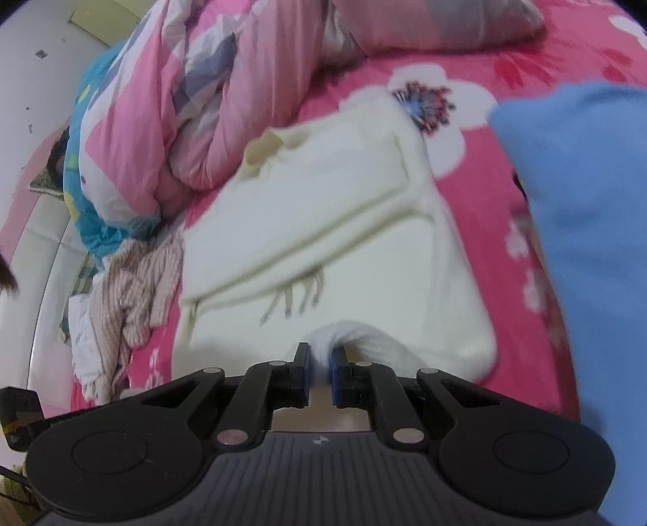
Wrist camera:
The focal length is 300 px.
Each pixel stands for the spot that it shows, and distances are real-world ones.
* **line length the spot at (311,132) to the spot at (256,160):** 11.1 cm.
* **the spot at (163,278) z distance from camera:** 59.0 cm.
* **the spot at (256,160) depth estimate:** 49.3 cm.
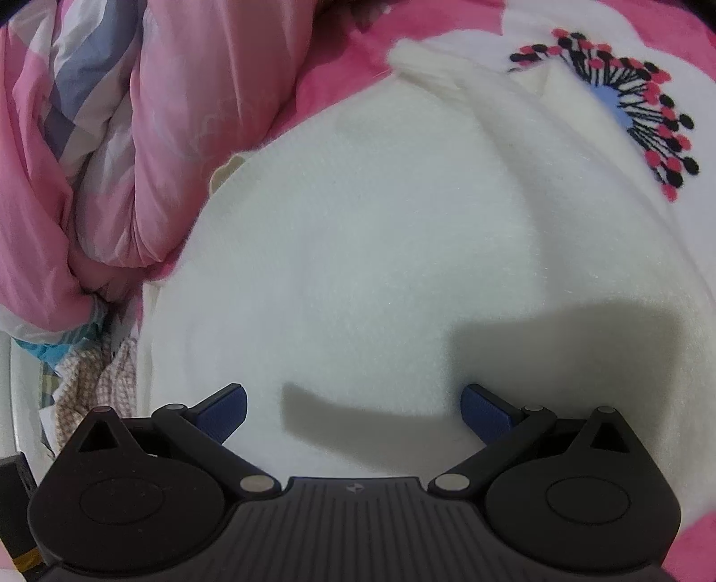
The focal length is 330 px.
* **line length the spot at (163,321) to the spot at (107,369):** 23.3 cm.
* **the spot at (225,40) z distance from camera:** 16.5 cm.
* **the spot at (141,383) depth estimate:** 30.6 cm.
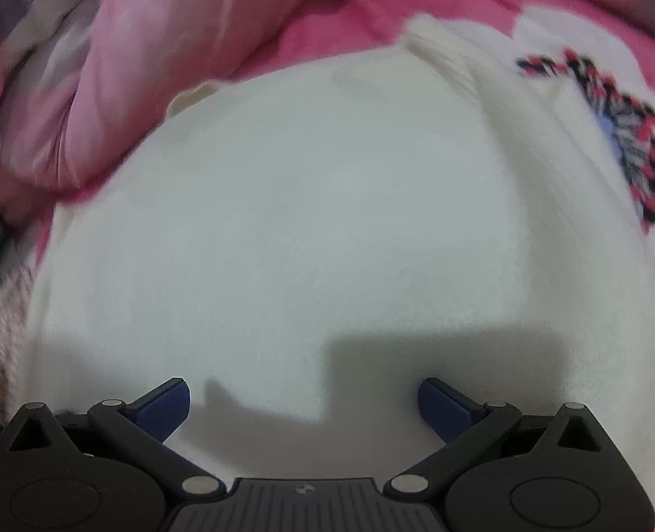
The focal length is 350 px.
* **line length the spot at (287,88) to the spot at (204,285):** 13.6 cm.
* **the spot at (307,470) z distance from camera:** 14.8 cm.
* **the spot at (257,155) depth estimate:** 20.4 cm.
